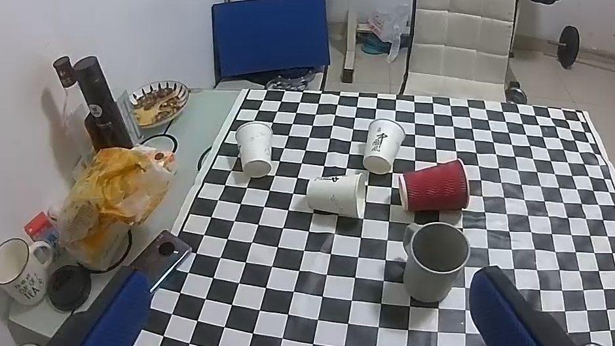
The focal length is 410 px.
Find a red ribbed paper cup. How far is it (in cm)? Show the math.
Pixel: (433, 185)
Edges: (428, 167), (441, 211)
Apparent span = sqrt((441 - 428)^2 + (211 - 167)^2) = 46 px
Actual span ≈ 7.9 cm
Depth = focal length * actual span / apparent span = 410 * 7.9 / 46 = 70.4 cm
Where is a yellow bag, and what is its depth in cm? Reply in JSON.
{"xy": [114, 196], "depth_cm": 54.2}
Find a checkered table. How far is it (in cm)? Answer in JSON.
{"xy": [304, 337], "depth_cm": 53.6}
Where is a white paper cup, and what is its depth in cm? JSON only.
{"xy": [337, 193], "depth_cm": 65.7}
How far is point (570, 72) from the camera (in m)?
2.345
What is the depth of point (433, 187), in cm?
64.8
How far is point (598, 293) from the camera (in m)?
0.528
